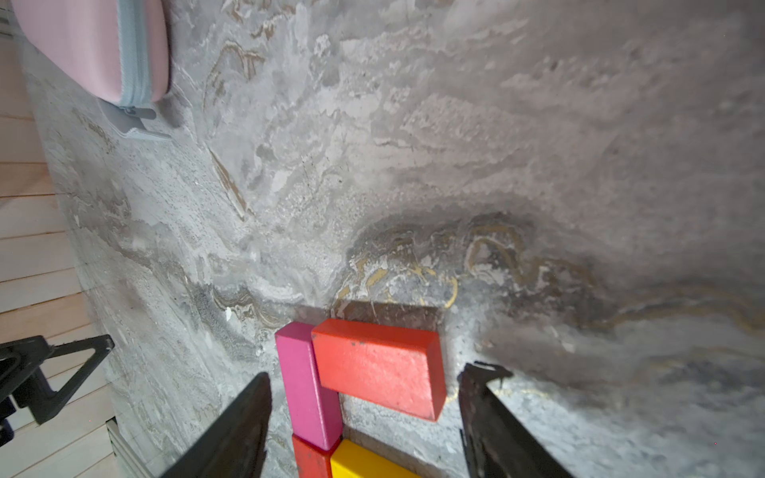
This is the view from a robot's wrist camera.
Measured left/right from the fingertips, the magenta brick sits 3.2 cm left.
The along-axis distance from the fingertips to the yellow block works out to 1.8 cm.
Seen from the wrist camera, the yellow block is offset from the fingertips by 0.8 cm left.
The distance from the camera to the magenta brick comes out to 14.9 cm.
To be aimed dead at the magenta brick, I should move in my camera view down.
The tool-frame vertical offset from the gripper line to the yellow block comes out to 8.3 cm down.
